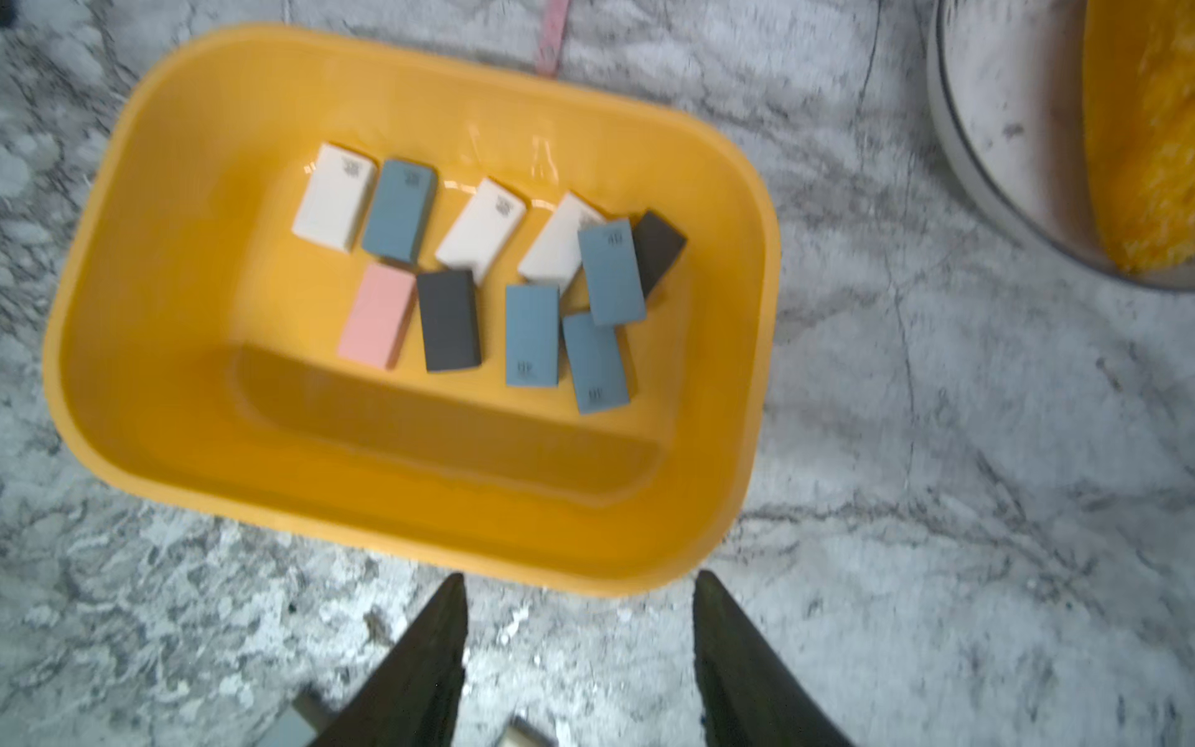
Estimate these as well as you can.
**Question:** Straight-line distance, the dark eraser at pixel (445, 289) to the white eraser at pixel (342, 177)?
a. 1 cm
b. 2 cm
c. 3 cm
d. 8 cm
**Answer:** d

**Question:** Next: overall length of the white eraser at pixel (342, 177).
a. 2 cm
b. 3 cm
c. 1 cm
d. 5 cm
**Answer:** d

**Question:** would the dark eraser at pixel (445, 289) be more than 5.1 cm across
a. No
b. Yes
**Answer:** a

**Question:** What's the white eraser at pixel (342, 177)'s width?
a. 5 cm
b. 3 cm
c. 10 cm
**Answer:** b

**Question:** Depth to the dark eraser at pixel (445, 289), please.
a. 94 cm
b. 20 cm
c. 9 cm
d. 43 cm
**Answer:** b

